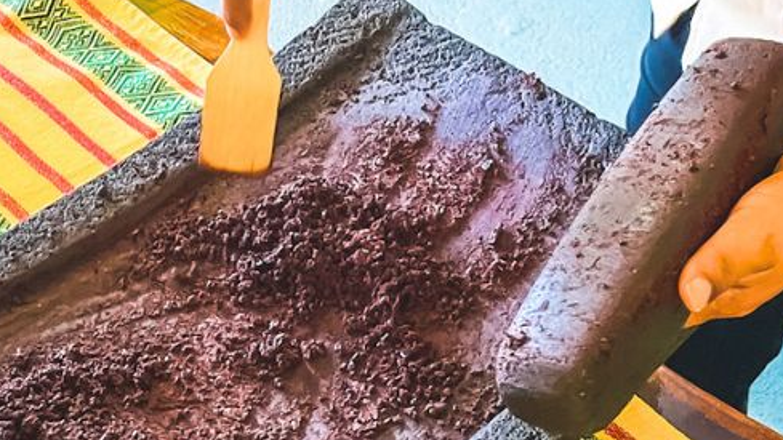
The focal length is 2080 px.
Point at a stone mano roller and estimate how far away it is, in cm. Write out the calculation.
Pixel: (646, 240)
Endpoints: (527, 421), (772, 44)
Span in pixels = √((772 - 527)² + (421 - 44)²) = 450 px
Physical span ≈ 19.2 cm
Depth = focal length · physical span / span in pixels = 2080 · 19.2 / 450 = 88.7 cm
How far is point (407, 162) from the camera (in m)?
1.098
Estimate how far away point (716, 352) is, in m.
1.192
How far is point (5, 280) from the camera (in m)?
1.020
